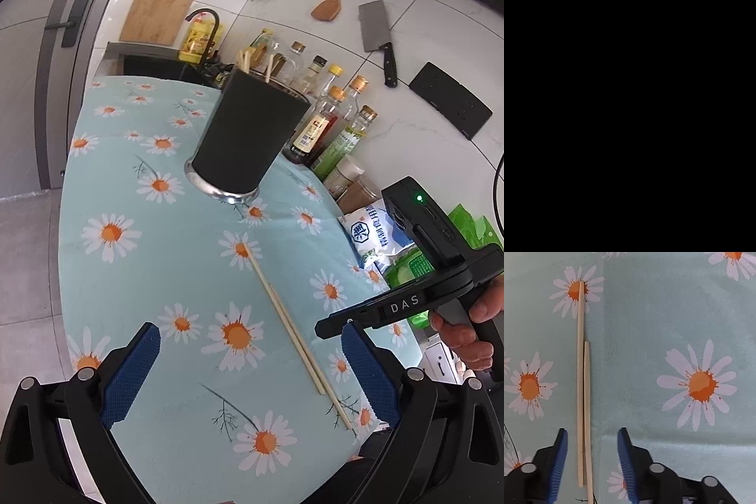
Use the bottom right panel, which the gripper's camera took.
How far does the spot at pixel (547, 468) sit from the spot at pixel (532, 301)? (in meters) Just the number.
0.162
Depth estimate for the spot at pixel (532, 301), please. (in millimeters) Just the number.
158
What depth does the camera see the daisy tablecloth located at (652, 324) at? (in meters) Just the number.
0.141
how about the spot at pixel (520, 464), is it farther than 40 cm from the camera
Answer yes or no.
no
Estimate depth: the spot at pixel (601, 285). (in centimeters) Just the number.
14.6
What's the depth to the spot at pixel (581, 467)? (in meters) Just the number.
0.152
